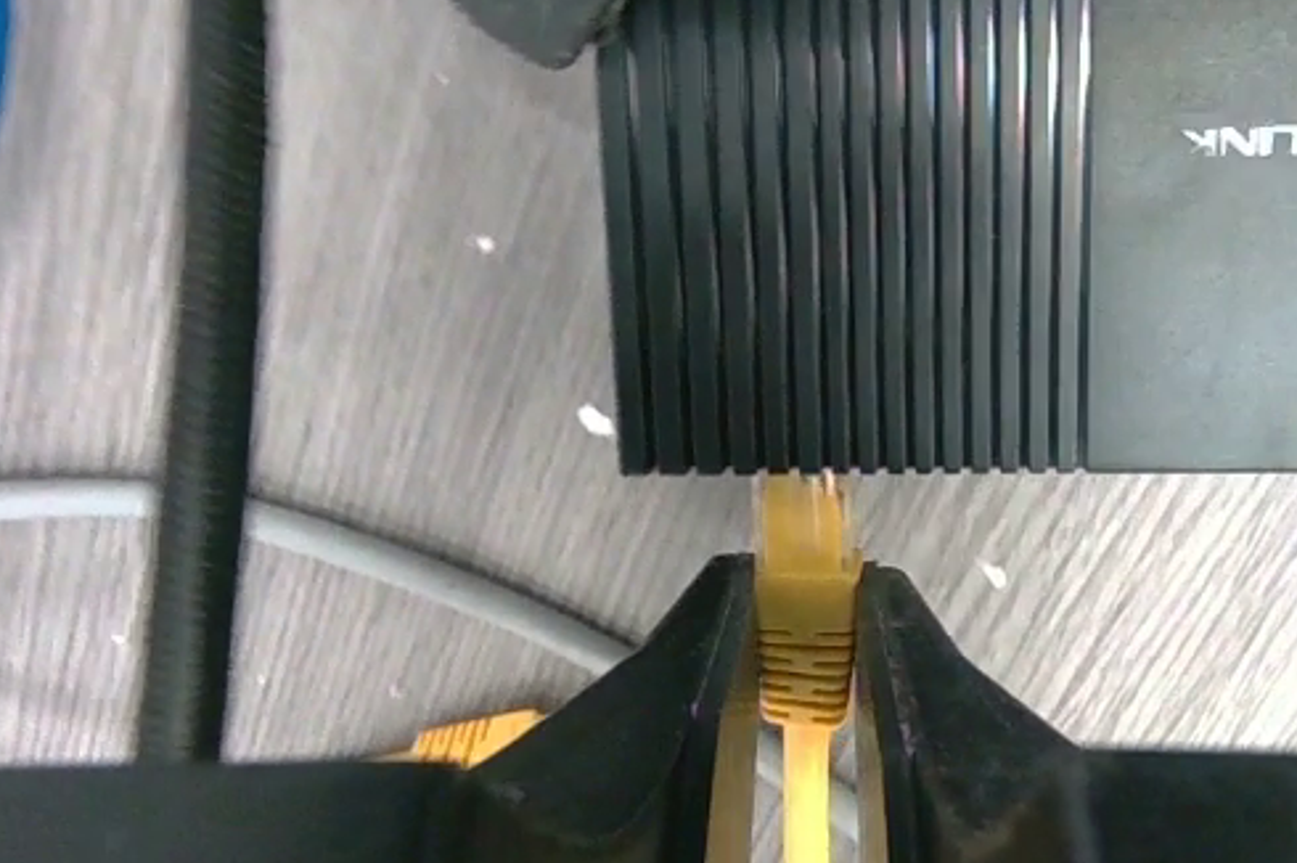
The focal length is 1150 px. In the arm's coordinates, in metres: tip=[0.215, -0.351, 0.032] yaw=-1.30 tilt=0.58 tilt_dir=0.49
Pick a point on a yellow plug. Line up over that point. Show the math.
Yellow plug: at (808, 562)
Going straight down, the gripper lands at: (796, 588)
Error right in the image: about 0.003 m
Error up in the image: about 0.008 m
Image right, in the arm's axes = (cos(yaw), sin(yaw)) = (cos(-1.30), sin(-1.30)) = (0.267, -0.964)
Image up, in the arm's axes = (-sin(yaw), cos(yaw)) = (0.964, 0.267)
Move = error right * image right + error up * image up = 0.003 * (0.267, -0.964) + 0.008 * (0.964, 0.267) = (0.009, -0.001) m
Target = tip + move = (0.215, -0.351) + (0.009, -0.001) = (0.224, -0.352) m
Length of the move = sqrt(0.009^2 + (-0.001)^2) = 0.009 m
Lined up before the move (within 0.02 m)? 0.009 < 0.02, so yes
